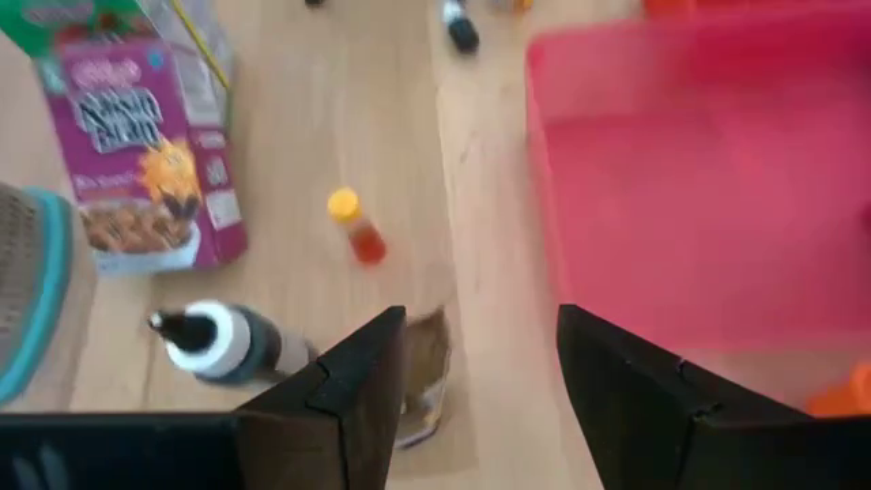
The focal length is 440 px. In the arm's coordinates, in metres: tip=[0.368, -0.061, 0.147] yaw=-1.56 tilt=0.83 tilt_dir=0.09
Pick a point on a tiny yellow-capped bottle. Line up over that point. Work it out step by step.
Tiny yellow-capped bottle: at (357, 233)
Going straight down, the gripper lands at: (480, 401)
Error right in the picture ≈ -0.063 m
Error up in the picture ≈ 0.083 m
Picture right, in the arm's axes = (cos(yaw), sin(yaw)) = (cos(-1.56), sin(-1.56)) = (0.011, -1.000)
Picture up, in the arm's axes = (-sin(yaw), cos(yaw)) = (1.000, 0.011)
Move = error right × picture right + error up × picture up = -0.063 × (0.011, -1.000) + 0.083 × (1.000, 0.011) = (0.082, 0.064) m
Target = tip + move = (0.368, -0.061) + (0.082, 0.064) = (0.450, 0.003) m
Length of the move = √(0.082² + 0.064²) = 0.104 m
Lined up before the move (within 0.02 m)? 0.104 ≥ 0.02, so no
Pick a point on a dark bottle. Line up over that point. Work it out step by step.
Dark bottle: at (218, 339)
Going straight down, the gripper lands at: (480, 401)
Error right in the picture ≈ -0.098 m
Error up in the picture ≈ 0.011 m
Picture right, in the arm's axes = (cos(yaw), sin(yaw)) = (cos(-1.56), sin(-1.56)) = (0.011, -1.000)
Picture up, in the arm's axes = (-sin(yaw), cos(yaw)) = (1.000, 0.011)
Move = error right × picture right + error up × picture up = -0.098 × (0.011, -1.000) + 0.011 × (1.000, 0.011) = (0.010, 0.098) m
Target = tip + move = (0.368, -0.061) + (0.010, 0.098) = (0.378, 0.037) m
Length of the move = √(0.010² + 0.098²) = 0.099 m
Lined up before the move (within 0.02 m)? 0.099 ≥ 0.02, so no
